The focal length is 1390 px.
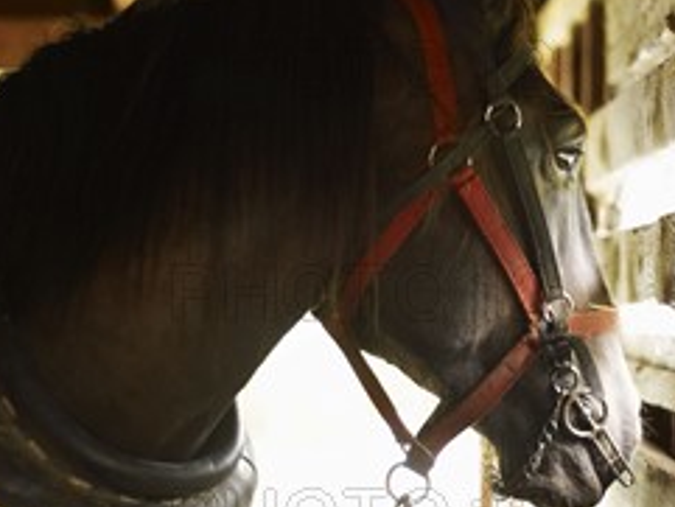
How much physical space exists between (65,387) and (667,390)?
1.08m

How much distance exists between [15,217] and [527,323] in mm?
718

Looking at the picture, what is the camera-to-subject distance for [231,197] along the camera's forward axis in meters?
1.88

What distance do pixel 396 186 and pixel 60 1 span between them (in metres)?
5.24

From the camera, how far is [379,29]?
193cm

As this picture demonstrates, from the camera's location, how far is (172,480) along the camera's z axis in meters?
1.96

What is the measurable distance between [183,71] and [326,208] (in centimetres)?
27

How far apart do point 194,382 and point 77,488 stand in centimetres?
22

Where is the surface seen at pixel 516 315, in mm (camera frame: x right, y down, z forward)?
(249, 86, 1914)

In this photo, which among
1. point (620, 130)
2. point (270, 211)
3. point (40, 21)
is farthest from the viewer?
point (40, 21)

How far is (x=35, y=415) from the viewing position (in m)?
1.84

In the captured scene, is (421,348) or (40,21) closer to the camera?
(421,348)

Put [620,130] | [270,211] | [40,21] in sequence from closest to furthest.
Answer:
1. [270,211]
2. [620,130]
3. [40,21]

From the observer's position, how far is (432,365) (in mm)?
1961

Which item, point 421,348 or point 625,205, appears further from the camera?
point 625,205

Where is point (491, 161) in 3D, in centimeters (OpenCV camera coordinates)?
(21, -13, 191)

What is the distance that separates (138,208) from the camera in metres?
1.89

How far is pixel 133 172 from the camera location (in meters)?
1.89

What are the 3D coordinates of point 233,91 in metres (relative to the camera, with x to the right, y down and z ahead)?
(-0.14, -0.22, 1.88)

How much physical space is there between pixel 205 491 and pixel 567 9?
120 inches

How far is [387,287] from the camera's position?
1.94 m

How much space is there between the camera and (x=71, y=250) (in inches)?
75.1

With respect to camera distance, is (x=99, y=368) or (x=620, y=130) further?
(x=620, y=130)
